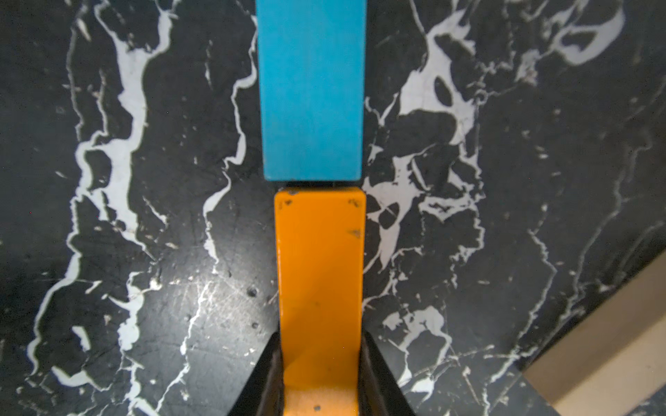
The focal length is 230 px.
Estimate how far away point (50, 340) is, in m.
0.096
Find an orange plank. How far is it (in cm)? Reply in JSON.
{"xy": [320, 217], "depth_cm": 6.7}
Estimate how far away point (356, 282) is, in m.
0.071
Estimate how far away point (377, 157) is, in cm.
8.3
